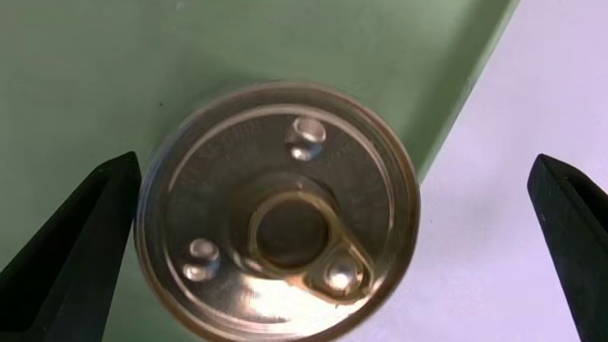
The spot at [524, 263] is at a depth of 7.4 inches.
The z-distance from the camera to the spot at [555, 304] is 7.7 inches.
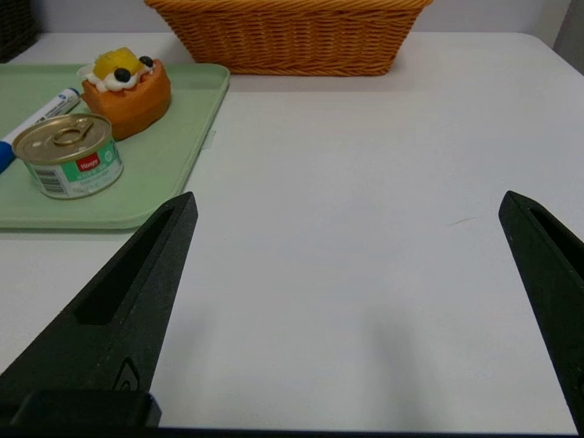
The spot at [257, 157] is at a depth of 12.9 inches.
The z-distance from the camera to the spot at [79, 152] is 10.9 inches.
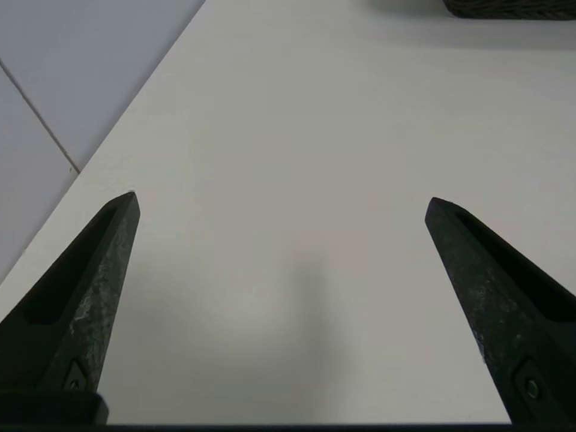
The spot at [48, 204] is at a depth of 10.6 inches.
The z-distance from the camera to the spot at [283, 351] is 7.9 inches.
